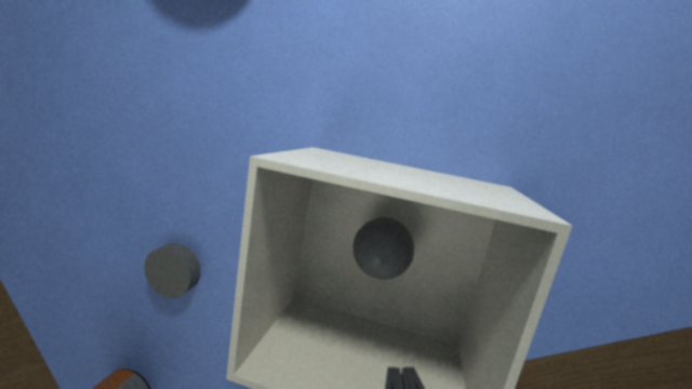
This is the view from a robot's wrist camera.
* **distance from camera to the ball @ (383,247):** 19.1 cm
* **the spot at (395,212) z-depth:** 22.5 cm
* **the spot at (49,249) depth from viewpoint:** 31.2 cm
